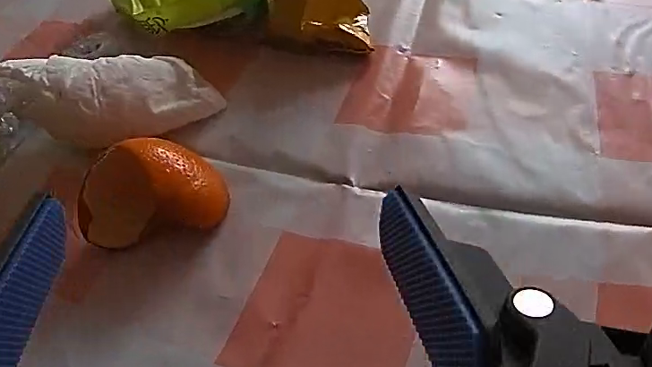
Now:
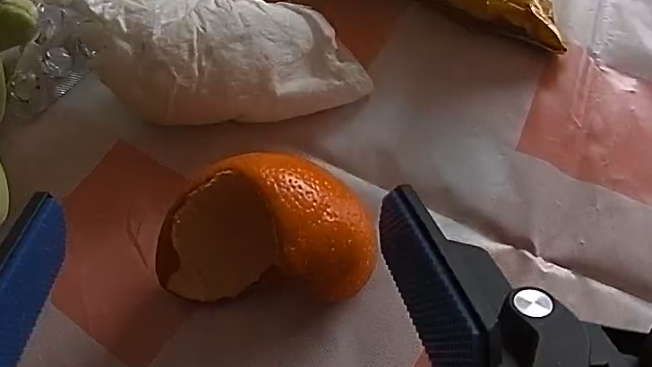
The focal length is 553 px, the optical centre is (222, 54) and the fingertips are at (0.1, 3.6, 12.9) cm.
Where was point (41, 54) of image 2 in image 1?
out of view
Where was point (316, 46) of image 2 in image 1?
[179, 79]
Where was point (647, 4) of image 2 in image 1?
[457, 3]
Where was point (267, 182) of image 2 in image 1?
[137, 151]
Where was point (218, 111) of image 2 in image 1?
[117, 130]
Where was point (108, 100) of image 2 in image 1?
[46, 140]
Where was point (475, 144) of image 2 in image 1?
[303, 124]
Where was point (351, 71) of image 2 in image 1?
[206, 92]
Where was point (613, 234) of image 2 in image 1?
[416, 162]
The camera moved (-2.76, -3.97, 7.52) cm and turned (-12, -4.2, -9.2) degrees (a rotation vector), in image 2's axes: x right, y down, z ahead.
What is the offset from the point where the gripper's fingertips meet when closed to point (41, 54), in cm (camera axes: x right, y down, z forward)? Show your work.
Same point in image 1: out of view, so can't triangulate
Depth by eye ≈ 18.9 cm
Right of the camera ≈ -6.4 cm
Down from the camera ≈ 0.0 cm
From the fingertips = (right, down, depth) − fingertips = (-6.4, 0.0, 18.9) − (0.1, 3.6, 12.9) = (-6.5, -3.6, 6.0) cm
Is that point where the fingertips would close? no
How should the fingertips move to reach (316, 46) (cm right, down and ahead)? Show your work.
Same point in image 1: (179, 79)
Lens distortion: small
Corrected for the turn = (179, 79) rotated by (12, 4.2, 9.2) degrees = (225, -41)
Parallax in x = 225 − 316 = -91 px
Pixels from centre = 225 − 222 = 3 px
Depth = (focal length × move right − pixels from centre × move ahead) ÷ parallax = (553 × (-2.76) − 3 × 7.52) ÷ (-91) = (-1526.28 − 22.56) ÷ (-91) = -1548.84 ÷ (-91) = 17.0 cm
Right of the camera = (x − centre x) × depth ÷ focal length = (316 − 222) × 17.0 ÷ 553 = 2.9 cm
Down from the camera = (y − centre y) × depth ÷ focal length = (46 − 54) × 17.0 ÷ 553 = -0.2 cm
From the fingertips = (right, down, depth) − fingertips = (2.9, -0.2, 17.0) − (0.1, 3.6, 12.9) = (2.8, -3.8, 4.1) cm
Is that point where the fingertips would close? no
